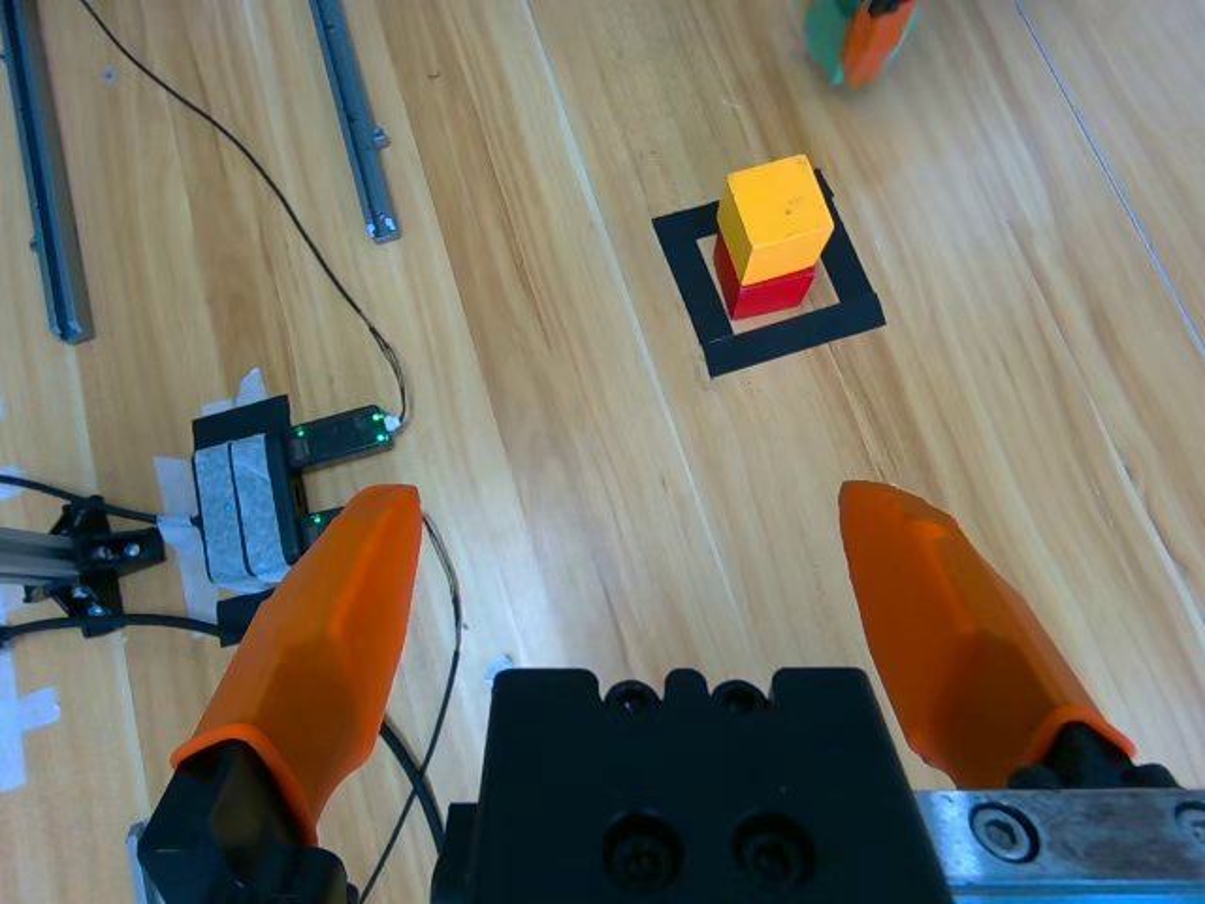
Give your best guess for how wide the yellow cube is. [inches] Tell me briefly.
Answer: About 2.0 in, judging by the image.
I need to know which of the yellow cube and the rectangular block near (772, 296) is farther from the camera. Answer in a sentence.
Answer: My answer is the rectangular block.
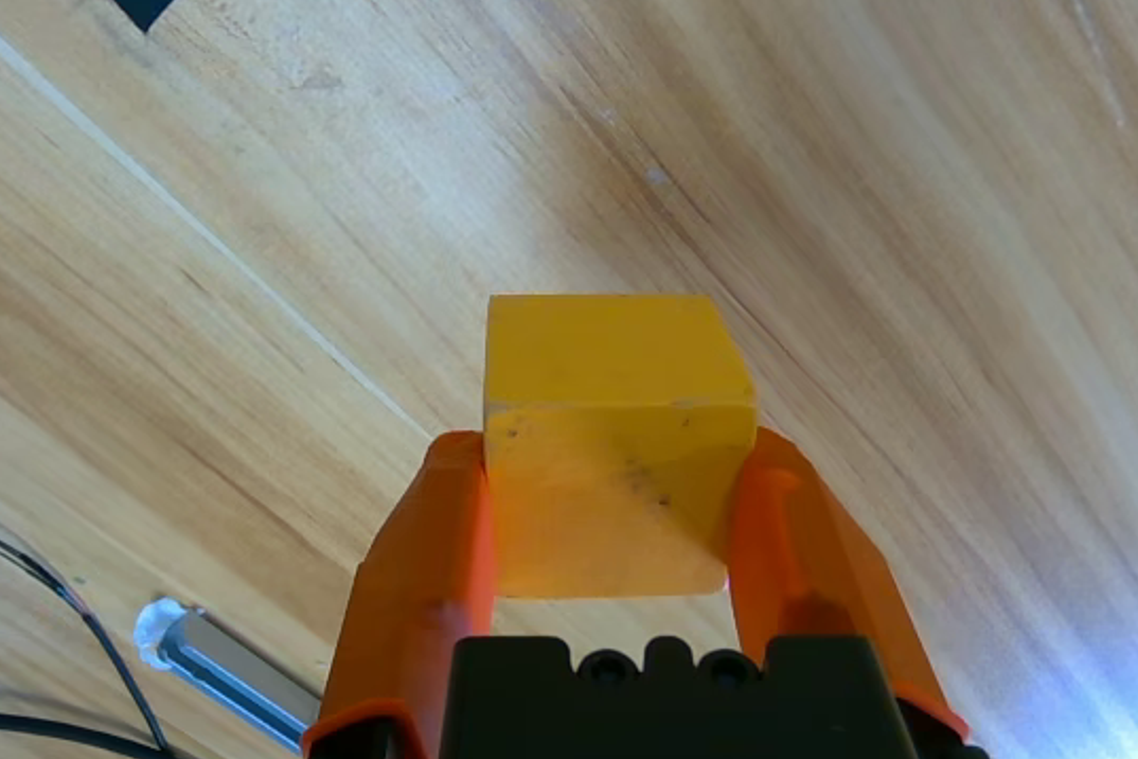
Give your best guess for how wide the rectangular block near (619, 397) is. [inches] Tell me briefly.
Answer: About 1.6 in, judging by the image.
